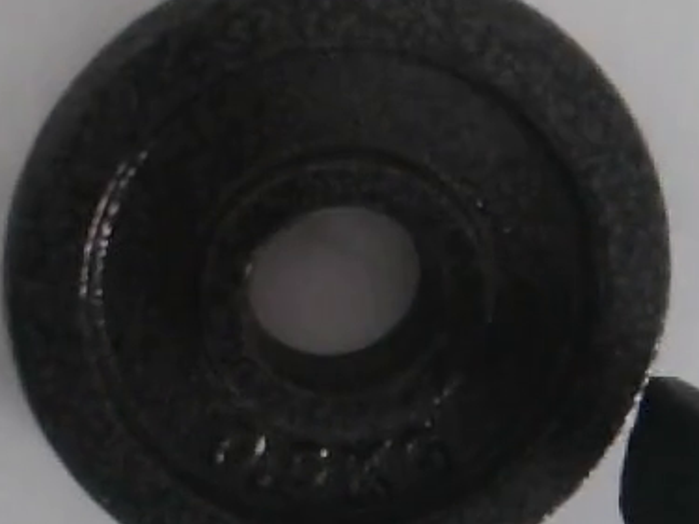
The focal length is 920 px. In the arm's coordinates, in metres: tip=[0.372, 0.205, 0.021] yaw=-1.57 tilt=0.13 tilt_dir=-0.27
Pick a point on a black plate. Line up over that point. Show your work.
Black plate: pixel (144, 271)
Where the gripper would land: (268, 424)
Offset right in the image ~ -0.017 m
Offset up in the image ~ 0.022 m
Image right, in the arm's axes = (cos(yaw), sin(yaw)) = (cos(-1.57), sin(-1.57)) = (0.001, -1.000)
Image up, in the arm's axes = (-sin(yaw), cos(yaw)) = (1.000, 0.001)
Move = offset right * image right + offset up * image up = -0.017 * (0.001, -1.000) + 0.022 * (1.000, 0.001) = (0.022, 0.017) m
Target = tip + move = (0.372, 0.205) + (0.022, 0.017) = (0.394, 0.222) m
Distance to move = sqrt(0.022**2 + 0.017**2) = 0.028 m
Lined up to begin with (within 0.02 m)? 0.028 >= 0.02, so no
